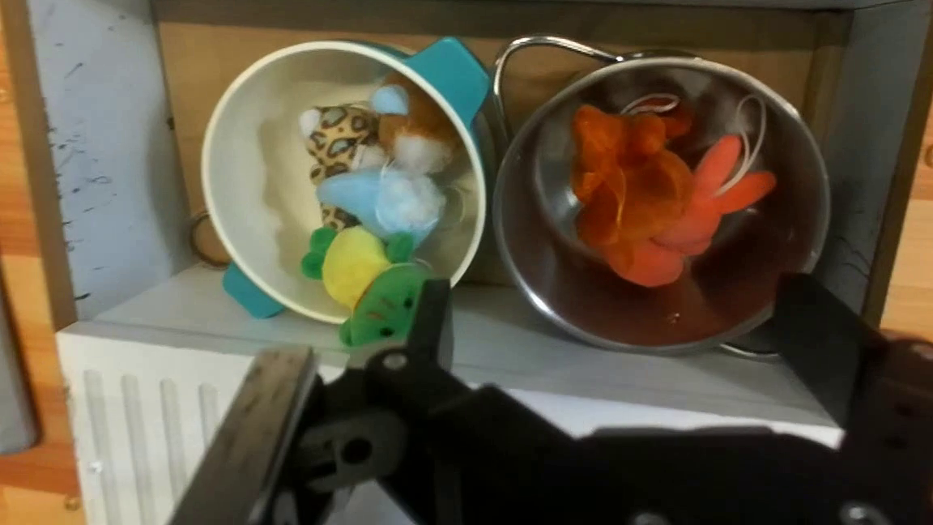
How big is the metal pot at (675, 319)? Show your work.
Real span: about 13.0 cm
Edges: (497, 182), (828, 223)
Span in the image = sqrt((828 - 497)^2 + (223 - 182)^2) = 334 px
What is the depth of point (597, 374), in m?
0.248
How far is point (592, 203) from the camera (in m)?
0.256
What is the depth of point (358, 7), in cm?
28.9
